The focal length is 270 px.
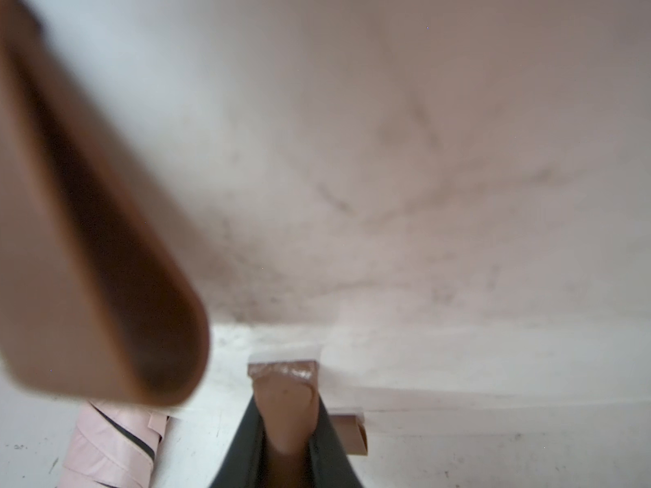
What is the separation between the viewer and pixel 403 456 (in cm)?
17.1

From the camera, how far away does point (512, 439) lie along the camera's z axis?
0.166 metres

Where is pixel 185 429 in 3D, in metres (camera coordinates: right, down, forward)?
(-0.111, 0.138, 0.204)

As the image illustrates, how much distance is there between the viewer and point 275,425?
0.071 m

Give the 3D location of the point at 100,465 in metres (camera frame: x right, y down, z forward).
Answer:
(-0.154, 0.142, 0.168)

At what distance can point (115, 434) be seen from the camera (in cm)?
17.7

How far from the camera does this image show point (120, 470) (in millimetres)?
170

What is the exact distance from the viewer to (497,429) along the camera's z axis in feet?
0.533

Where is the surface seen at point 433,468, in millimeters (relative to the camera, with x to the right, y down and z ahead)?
(60, 119, 166)

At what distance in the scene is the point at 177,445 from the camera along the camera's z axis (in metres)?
0.199

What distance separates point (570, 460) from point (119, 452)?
270 mm

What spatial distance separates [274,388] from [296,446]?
1.4 cm

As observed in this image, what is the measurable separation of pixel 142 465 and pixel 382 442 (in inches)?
6.65

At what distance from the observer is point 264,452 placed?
68 millimetres

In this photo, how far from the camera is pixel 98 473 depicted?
166 millimetres

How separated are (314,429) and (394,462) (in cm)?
13.1
